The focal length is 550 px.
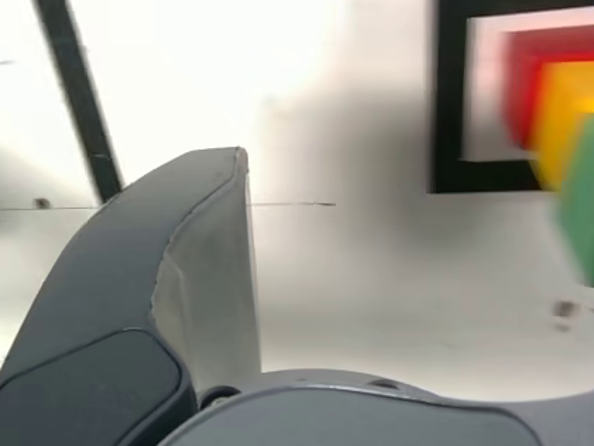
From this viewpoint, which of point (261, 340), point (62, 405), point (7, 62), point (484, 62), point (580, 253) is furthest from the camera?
point (261, 340)

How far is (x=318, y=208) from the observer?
308 millimetres

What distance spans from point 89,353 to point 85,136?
255mm

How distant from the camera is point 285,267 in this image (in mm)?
333

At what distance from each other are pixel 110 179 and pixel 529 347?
0.268m

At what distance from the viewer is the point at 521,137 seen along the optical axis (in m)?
0.233

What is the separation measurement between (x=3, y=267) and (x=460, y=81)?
1.022 feet

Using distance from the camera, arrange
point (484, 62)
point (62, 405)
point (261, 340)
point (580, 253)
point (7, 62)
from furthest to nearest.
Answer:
point (261, 340) → point (7, 62) → point (484, 62) → point (580, 253) → point (62, 405)

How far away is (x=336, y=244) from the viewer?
32.0 cm

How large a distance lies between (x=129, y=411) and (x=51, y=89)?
0.876 feet

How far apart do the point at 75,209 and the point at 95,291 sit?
0.271 metres

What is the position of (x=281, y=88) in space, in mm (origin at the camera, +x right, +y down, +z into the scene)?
(-8, -67, 273)

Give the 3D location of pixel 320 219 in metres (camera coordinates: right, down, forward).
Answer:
(0.013, -0.002, 0.312)

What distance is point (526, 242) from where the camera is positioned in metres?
0.305

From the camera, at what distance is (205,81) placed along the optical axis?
0.275 meters

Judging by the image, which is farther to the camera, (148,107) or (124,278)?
(148,107)

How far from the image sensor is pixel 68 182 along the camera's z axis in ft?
1.045

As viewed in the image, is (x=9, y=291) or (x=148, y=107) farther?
(x=9, y=291)

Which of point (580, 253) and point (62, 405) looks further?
point (580, 253)

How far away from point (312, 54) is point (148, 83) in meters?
0.086

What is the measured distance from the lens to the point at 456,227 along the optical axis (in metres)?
0.305

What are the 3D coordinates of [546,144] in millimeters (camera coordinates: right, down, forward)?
(90, -29, 209)

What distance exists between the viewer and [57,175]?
316mm
